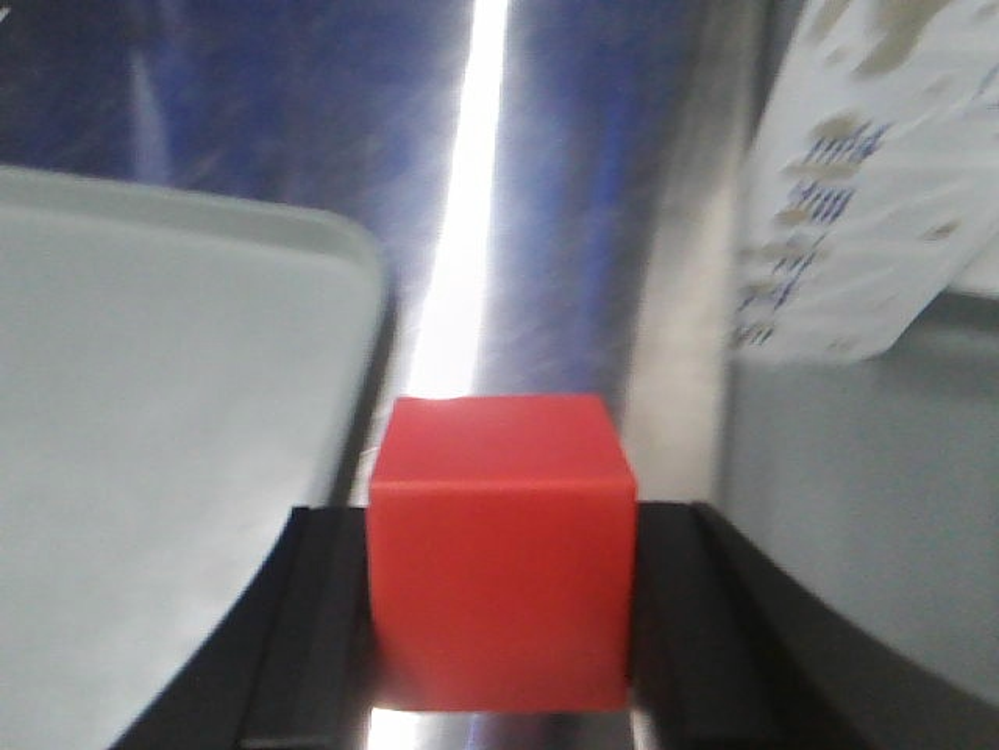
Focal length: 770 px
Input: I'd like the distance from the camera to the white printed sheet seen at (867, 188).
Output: 78.7 cm
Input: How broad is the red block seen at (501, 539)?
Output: 3.5 cm
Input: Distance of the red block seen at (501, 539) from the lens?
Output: 10.0 cm
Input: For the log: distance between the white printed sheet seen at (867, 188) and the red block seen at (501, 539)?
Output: 80.3 cm
